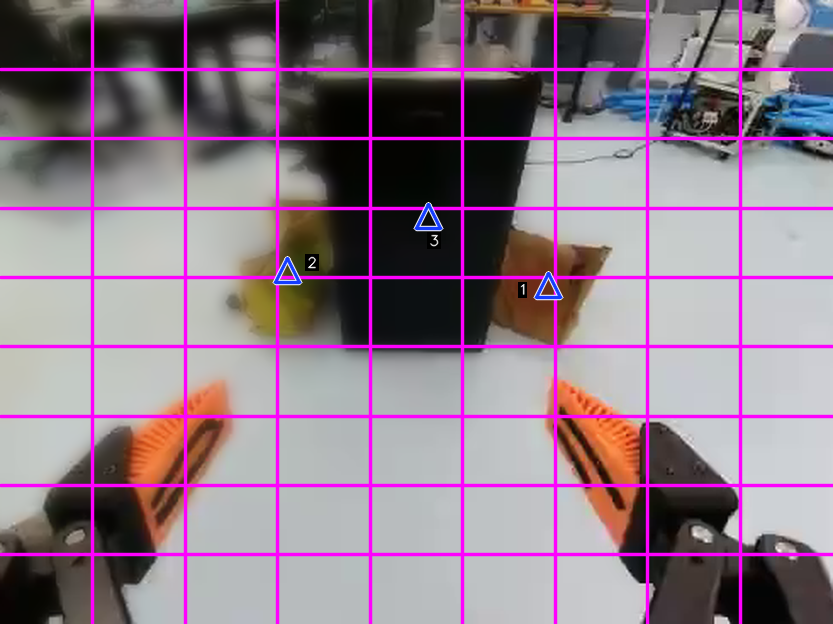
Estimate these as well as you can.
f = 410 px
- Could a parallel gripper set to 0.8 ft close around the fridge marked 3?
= no
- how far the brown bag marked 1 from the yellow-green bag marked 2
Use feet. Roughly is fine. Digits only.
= 3
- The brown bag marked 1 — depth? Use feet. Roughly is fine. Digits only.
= 4
